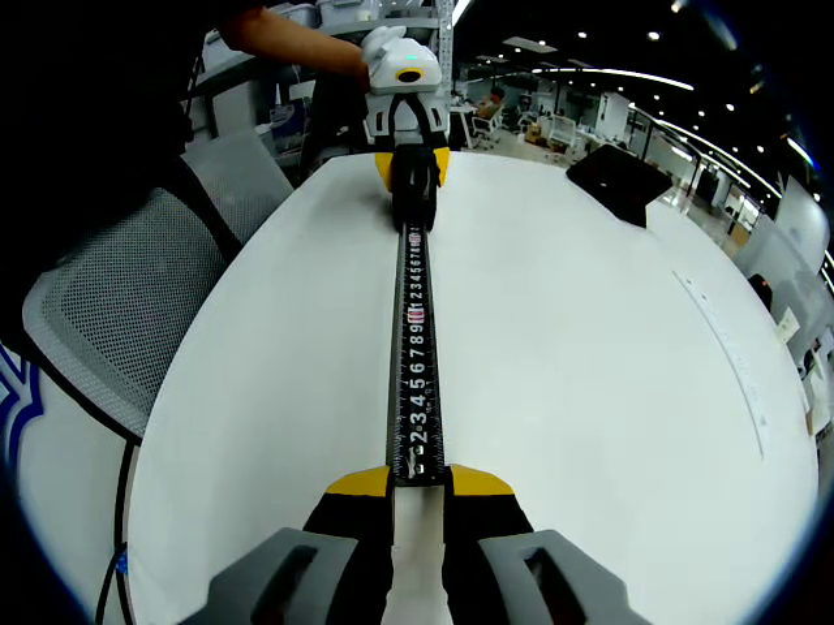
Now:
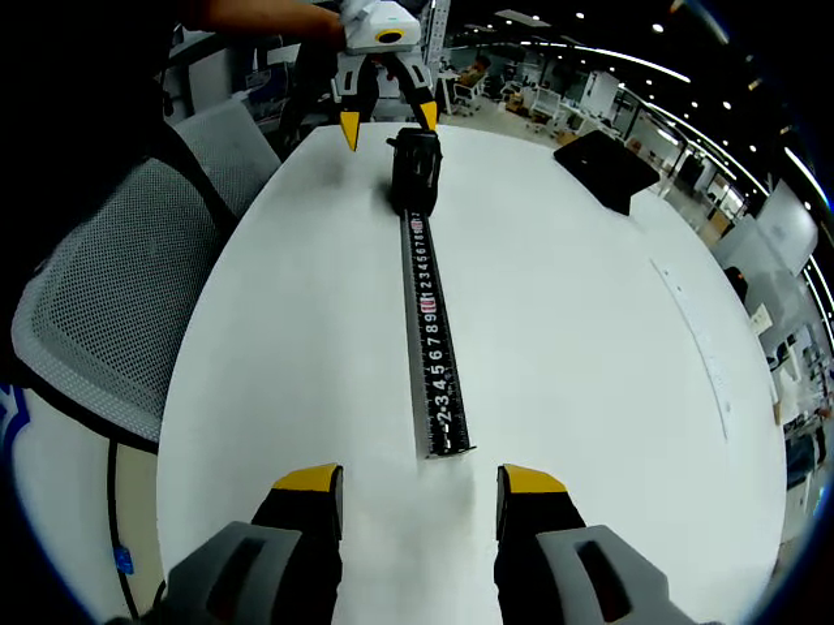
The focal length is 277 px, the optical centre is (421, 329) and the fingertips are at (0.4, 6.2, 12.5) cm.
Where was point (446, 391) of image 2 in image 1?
[424, 408]
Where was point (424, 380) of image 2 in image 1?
[399, 395]
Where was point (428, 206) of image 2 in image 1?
[427, 220]
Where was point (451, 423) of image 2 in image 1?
[426, 445]
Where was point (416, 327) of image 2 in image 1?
[399, 338]
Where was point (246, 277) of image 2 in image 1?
[248, 295]
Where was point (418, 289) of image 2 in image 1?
[407, 299]
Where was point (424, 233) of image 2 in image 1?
[420, 246]
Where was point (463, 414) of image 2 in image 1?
[441, 435]
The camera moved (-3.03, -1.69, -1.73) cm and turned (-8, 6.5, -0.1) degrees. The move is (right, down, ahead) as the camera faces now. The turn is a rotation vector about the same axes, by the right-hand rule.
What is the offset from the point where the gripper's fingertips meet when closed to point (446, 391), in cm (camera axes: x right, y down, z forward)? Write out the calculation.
Same point in image 1: (424, 408)
Lens distortion: small
Corrected for the turn = (424, 408) rotated by (8, -6.5, 0.1) degrees = (393, 368)
Shift in x = 393 - 446 = -53 px
Pixels from centre = 393 - 421 = -28 px
Depth = (focal length * move right - pixels from centre * move ahead) / shift = (277 * (-3.03) - (-28) * (-1.73)) / (-53) = (-839.31 - 48.44) / (-53) = -887.75 / (-53) = 16.8 cm
Right of the camera = (x - centre x) * depth / focal length = (446 - 421) * 16.8 / 277 = 1.5 cm
Down from the camera = (y - centre y) * depth / focal length = (391 - 329) * 16.8 / 277 = 3.8 cm
Offset = (right, down, depth) - fingertips = (1.5, 3.8, 16.8) - (0.4, 6.2, 12.5) = (1.1, -2.4, 4.3) cm
If I closed now, would that point be between the fingertips? no
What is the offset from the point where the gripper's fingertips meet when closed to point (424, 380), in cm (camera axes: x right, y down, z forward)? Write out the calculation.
Same point in image 1: (399, 395)
Lens distortion: small
Corrected for the turn = (399, 395) rotated by (8, -6.5, 0.1) degrees = (368, 356)
Shift in x = 368 - 424 = -56 px
Pixels from centre = 368 - 421 = -53 px
Depth = (focal length * move right - pixels from centre * move ahead) / shift = (277 * (-3.03) - (-53) * (-1.73)) / (-56) = (-839.31 - 91.69) / (-56) = -931 / (-56) = 16.6 cm
Right of the camera = (x - centre x) * depth / focal length = (424 - 421) * 16.6 / 277 = 0.2 cm
Down from the camera = (y - centre y) * depth / focal length = (380 - 329) * 16.6 / 277 = 3.1 cm
Offset = (right, down, depth) - fingertips = (0.2, 3.1, 16.6) - (0.4, 6.2, 12.5) = (-0.2, -3.1, 4.1) cm
If I closed now, would that point be between the fingertips? no
